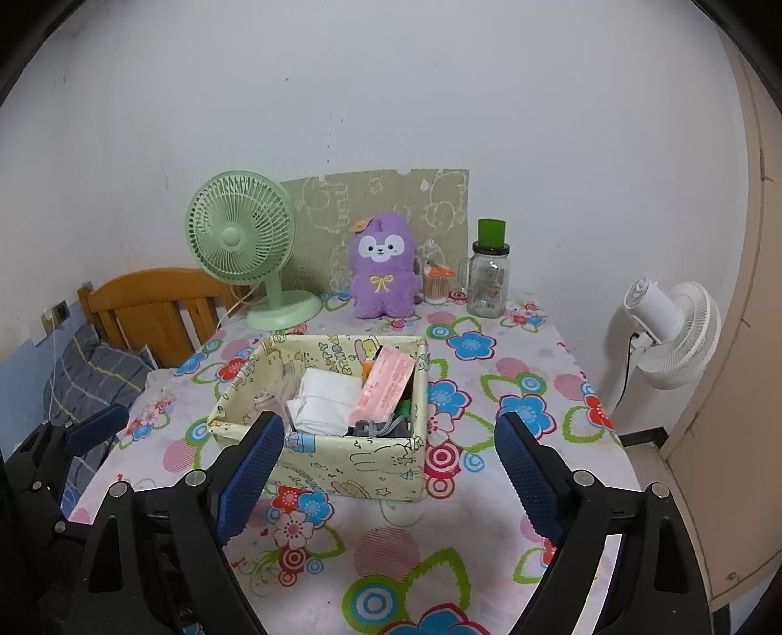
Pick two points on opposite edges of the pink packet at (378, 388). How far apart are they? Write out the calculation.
True span ≈ 3.8 cm
Edge pixels: (365, 382), (399, 398)
Span in the image = sqrt((399 - 365)^2 + (398 - 382)^2) = 38 px
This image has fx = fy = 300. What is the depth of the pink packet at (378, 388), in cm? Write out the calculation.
Depth = focal length * true span / span in the image = 300 * 3.8 / 38 = 30.0 cm
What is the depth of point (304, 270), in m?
0.71
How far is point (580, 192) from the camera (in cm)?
53.8
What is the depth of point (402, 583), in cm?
18.8
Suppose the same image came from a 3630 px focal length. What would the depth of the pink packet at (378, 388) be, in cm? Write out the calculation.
Depth = focal length * true span / span in the image = 3630 * 3.8 / 38 = 363.0 cm
